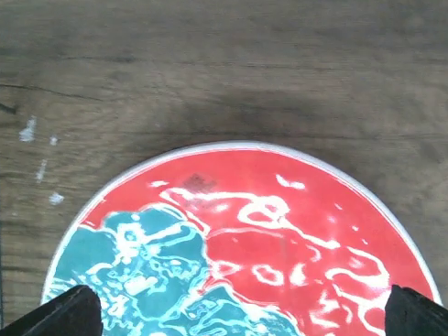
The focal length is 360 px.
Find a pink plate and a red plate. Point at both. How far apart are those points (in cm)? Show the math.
Pink plate: pixel (245, 256), depth ≈ 19.8 cm
Red plate: pixel (305, 247), depth ≈ 19.1 cm
Difference in the image plane ≈ 3.2 cm
Depth difference = 19.8 − 19.1 = 0.7 cm
Distance = √(difference in the image plane² + depth difference²) = √(3.2² + 0.7²) = 3.3 cm
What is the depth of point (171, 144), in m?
0.216
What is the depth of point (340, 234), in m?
0.184
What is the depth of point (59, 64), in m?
0.217
